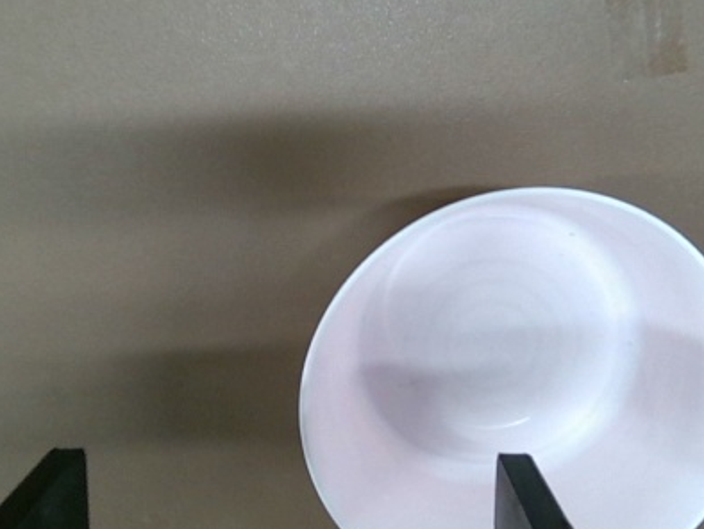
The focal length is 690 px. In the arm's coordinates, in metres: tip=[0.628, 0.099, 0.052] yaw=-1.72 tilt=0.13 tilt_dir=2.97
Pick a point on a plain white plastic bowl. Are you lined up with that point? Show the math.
Plain white plastic bowl: at (544, 322)
Going straight down, the gripper lands at: (298, 426)
Gap right in the image ≈ 0.075 m
Gap up in the image ≈ 0.010 m
Image right, in the arm's axes = (cos(yaw), sin(yaw)) = (cos(-1.72), sin(-1.72)) = (-0.149, -0.989)
Image up, in the arm's axes = (-sin(yaw), cos(yaw)) = (0.989, -0.149)
Move = gap right × image right + gap up × image up = 0.075 × (-0.149, -0.989) + 0.010 × (0.989, -0.149) = (-0.001, -0.076) m
New position = tip + move = (0.628, 0.099) + (-0.001, -0.076) = (0.627, 0.023) m
Length of the move = √((-0.001)² + (-0.076)²) = 0.076 m
Lined up (within 0.02 m)? 0.076 ≥ 0.02, so no
